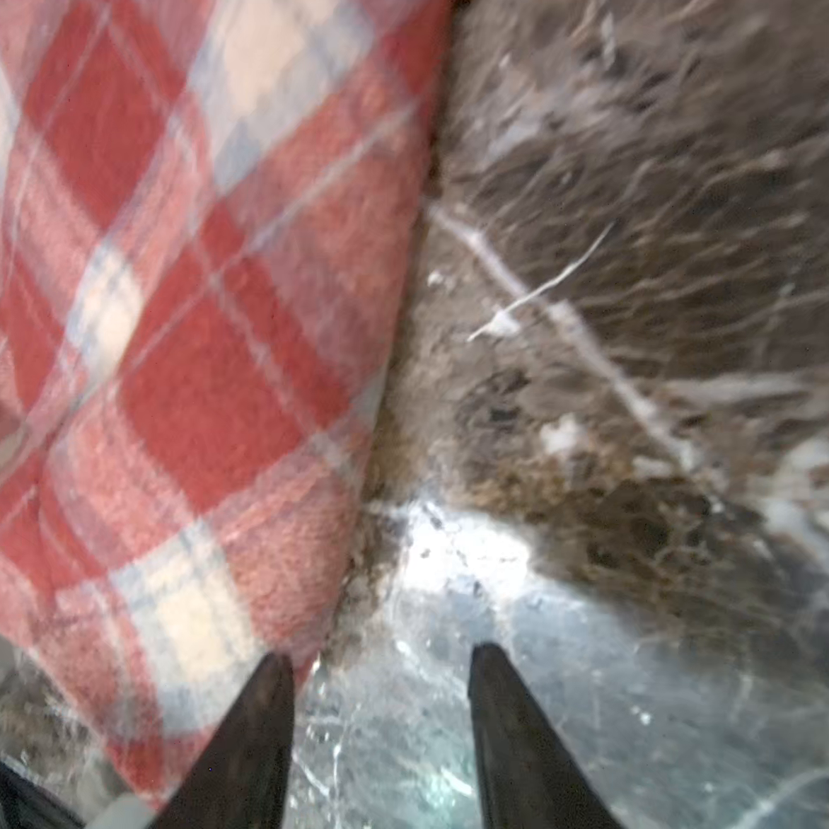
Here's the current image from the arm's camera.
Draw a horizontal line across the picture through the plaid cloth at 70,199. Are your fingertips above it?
No.
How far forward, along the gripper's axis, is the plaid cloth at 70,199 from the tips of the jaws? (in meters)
Approx. 0.102 meters.
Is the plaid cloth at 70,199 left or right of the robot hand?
Left.
